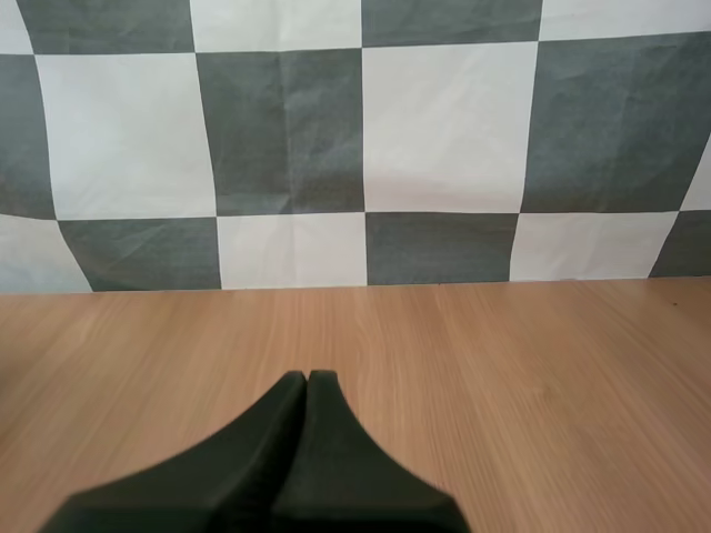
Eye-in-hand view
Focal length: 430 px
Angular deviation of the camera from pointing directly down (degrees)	63 degrees
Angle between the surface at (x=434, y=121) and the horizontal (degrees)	83 degrees
